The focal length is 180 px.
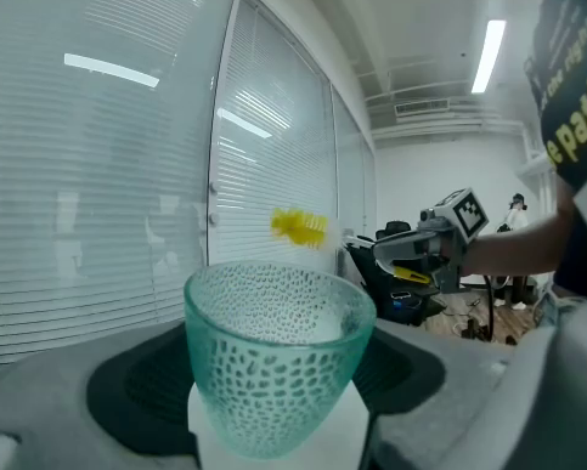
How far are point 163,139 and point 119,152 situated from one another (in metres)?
0.121

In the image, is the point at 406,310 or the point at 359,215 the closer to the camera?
the point at 406,310

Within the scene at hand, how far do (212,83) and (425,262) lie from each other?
76.9 cm

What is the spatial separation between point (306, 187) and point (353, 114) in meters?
1.651

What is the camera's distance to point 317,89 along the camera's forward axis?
1138 mm

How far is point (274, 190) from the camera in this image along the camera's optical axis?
0.776m

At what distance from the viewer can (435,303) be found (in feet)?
4.180

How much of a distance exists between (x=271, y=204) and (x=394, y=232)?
6.315ft

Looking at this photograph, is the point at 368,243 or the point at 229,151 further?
the point at 229,151

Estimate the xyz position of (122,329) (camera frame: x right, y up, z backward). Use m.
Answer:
(-0.409, -0.236, -0.306)

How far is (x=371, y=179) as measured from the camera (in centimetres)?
276.3

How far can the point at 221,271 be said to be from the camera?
0.272 ft

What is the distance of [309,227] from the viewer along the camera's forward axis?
28.0 centimetres

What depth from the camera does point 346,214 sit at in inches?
64.93

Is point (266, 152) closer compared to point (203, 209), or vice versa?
point (203, 209)

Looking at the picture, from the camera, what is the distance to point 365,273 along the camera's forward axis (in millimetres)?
1412

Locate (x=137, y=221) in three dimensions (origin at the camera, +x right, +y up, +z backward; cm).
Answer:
(-36.9, 3.1, -34.8)

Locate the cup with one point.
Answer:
[278, 351]
